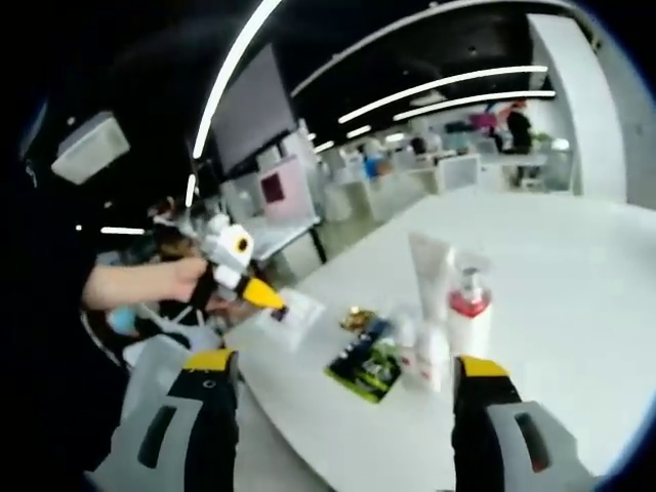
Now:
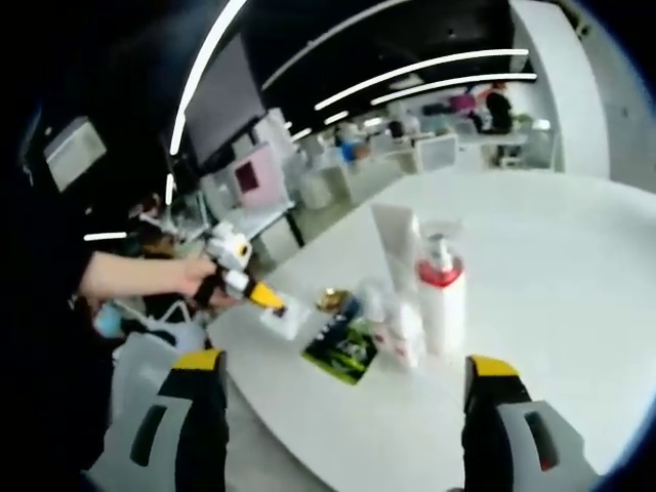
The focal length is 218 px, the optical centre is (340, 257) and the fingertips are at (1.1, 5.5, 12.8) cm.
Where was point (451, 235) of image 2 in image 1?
[483, 269]
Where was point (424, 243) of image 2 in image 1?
[459, 276]
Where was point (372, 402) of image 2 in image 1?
[394, 422]
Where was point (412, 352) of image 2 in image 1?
[437, 376]
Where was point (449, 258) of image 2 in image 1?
[479, 291]
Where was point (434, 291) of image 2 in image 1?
[463, 320]
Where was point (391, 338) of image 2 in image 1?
[417, 362]
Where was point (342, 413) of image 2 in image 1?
[363, 430]
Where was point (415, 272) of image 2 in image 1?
[446, 301]
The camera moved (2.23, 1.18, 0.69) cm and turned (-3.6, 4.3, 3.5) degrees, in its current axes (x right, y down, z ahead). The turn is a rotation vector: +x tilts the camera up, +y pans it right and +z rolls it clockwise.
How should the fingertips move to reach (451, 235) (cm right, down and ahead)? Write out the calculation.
Match in image 1: (483, 269)
Lens distortion: too large to triangulate
Depth ~ 17.1 cm
Right of the camera ~ 9.6 cm
Down from the camera ~ -1.9 cm
Offset = (right, down, depth) - fingertips = (9.6, -1.9, 17.1) - (1.1, 5.5, 12.8) = (8.5, -7.4, 4.3) cm
Would the fingertips close on that exact spot? no
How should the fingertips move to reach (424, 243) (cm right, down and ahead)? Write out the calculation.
Match in image 1: (459, 276)
Lens distortion: too large to triangulate
Depth ~ 18.9 cm
Right of the camera ~ 7.7 cm
Down from the camera ~ -1.3 cm
Offset = (right, down, depth) - fingertips = (7.7, -1.3, 18.9) - (1.1, 5.5, 12.8) = (6.6, -6.8, 6.1) cm
Would the fingertips close on that exact spot? no
